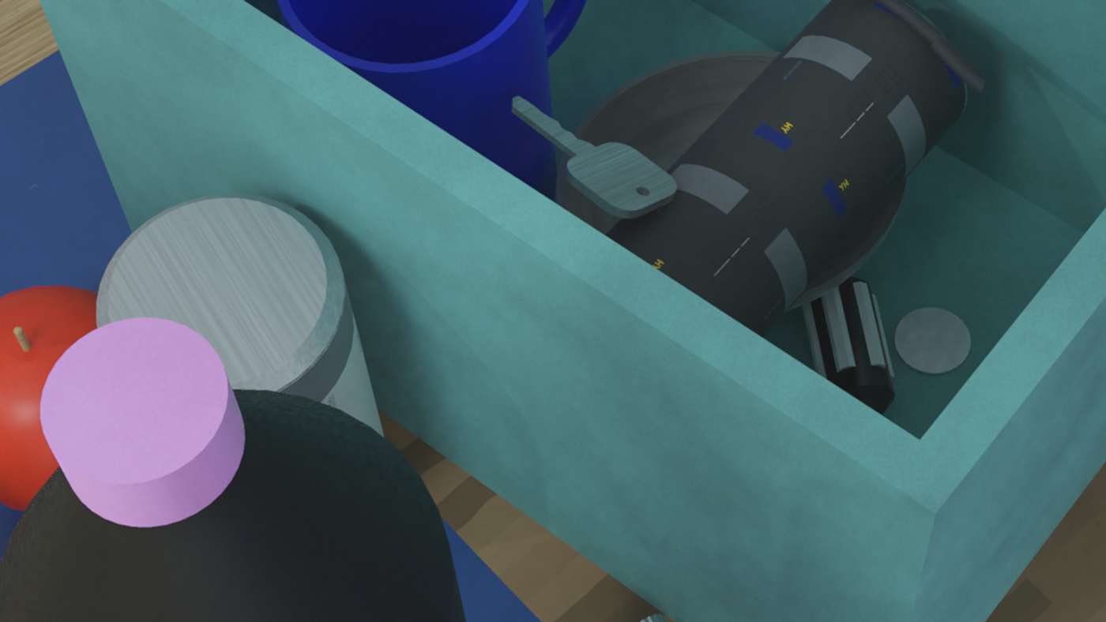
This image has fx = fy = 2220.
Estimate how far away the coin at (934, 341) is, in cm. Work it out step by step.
Physical size ≈ 2.4 cm
Edge pixels: (893, 341), (971, 341)
Size in the image = 971 - 893 = 78 px
Distance from the camera = focal length · physical size / size in the image = 2220 · 2.4 / 78 = 68.3 cm
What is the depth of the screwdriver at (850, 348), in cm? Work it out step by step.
Physical size ≈ 2.2 cm
Edge pixels: (813, 357), (885, 340)
Size in the image = √((885 - 813)² + (357 - 340)²) = 74 px
Distance from the camera = focal length · physical size / size in the image = 2220 · 2.2 / 74 = 66.0 cm
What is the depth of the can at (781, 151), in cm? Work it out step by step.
Physical size ≈ 5.2 cm
Edge pixels: (730, 105), (863, 224)
Size in the image = √((863 - 730)² + (224 - 105)²) = 178 px
Distance from the camera = focal length · physical size / size in the image = 2220 · 5.2 / 178 = 64.9 cm
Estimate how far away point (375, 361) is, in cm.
67.0
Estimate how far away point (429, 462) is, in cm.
69.2
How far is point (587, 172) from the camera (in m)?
0.617
